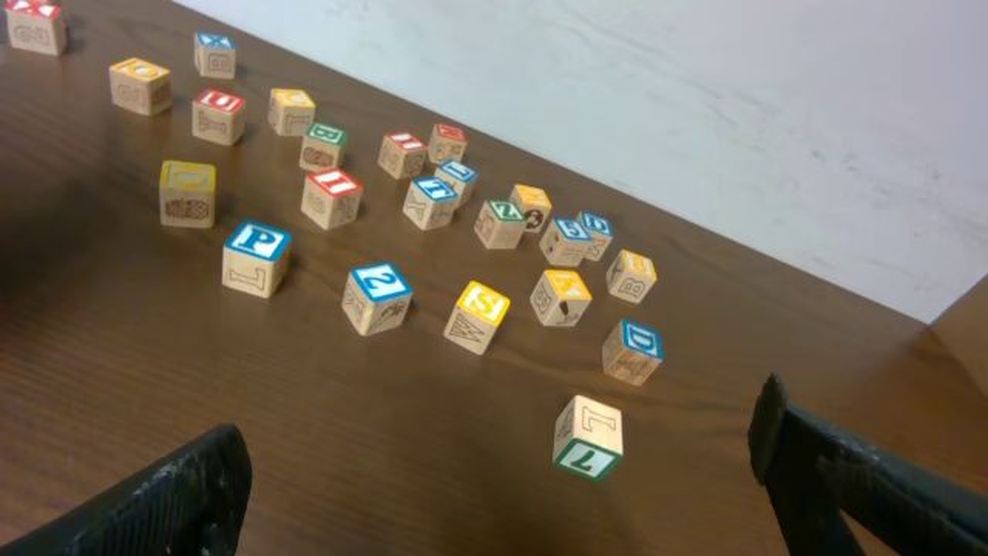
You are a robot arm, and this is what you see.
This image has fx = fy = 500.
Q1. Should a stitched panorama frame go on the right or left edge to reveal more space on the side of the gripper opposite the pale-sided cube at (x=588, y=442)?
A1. left

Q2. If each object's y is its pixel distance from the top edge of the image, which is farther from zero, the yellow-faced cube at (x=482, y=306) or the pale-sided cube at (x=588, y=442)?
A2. the pale-sided cube

